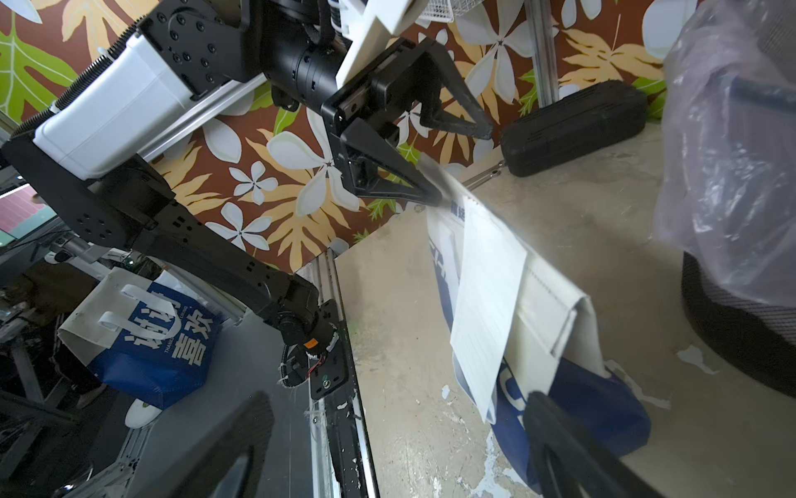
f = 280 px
**From fingertips to the small white scrap at [689, 355], what's the distance?**
0.374 meters

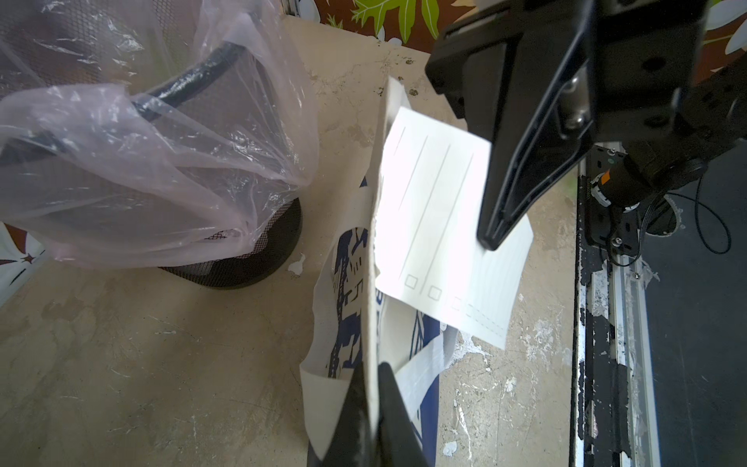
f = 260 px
**From fingertips to the small white scrap at [297, 266], what's the distance?**
0.295 meters

